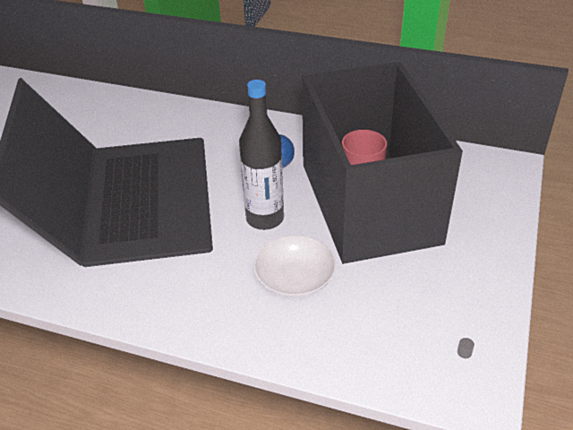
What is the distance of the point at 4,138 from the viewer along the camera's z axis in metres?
1.21

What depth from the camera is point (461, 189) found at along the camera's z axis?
1.38 metres

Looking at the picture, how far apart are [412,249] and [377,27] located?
2186 mm

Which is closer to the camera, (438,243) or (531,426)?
(438,243)

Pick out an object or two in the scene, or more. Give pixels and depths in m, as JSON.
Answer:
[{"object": "bottle", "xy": [261, 163], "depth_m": 1.198}, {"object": "cap", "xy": [466, 348], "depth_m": 1.064}]

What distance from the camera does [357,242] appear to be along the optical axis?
120.6cm

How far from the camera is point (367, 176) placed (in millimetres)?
1107

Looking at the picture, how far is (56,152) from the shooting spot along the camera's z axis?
134.2 centimetres

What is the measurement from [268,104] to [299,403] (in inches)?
30.13

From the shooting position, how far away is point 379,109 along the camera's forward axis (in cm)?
138.6

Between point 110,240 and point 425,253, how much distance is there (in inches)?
23.27

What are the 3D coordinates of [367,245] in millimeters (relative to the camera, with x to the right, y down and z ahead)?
(146, 56, 1218)

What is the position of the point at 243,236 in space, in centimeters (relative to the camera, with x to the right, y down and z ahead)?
(-8.3, 4.0, 129.7)

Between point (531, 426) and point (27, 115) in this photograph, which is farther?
point (531, 426)

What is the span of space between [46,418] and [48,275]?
65.4cm

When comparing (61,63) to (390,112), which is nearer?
(390,112)

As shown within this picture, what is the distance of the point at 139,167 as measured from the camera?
4.724 feet

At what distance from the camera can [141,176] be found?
1.42 m
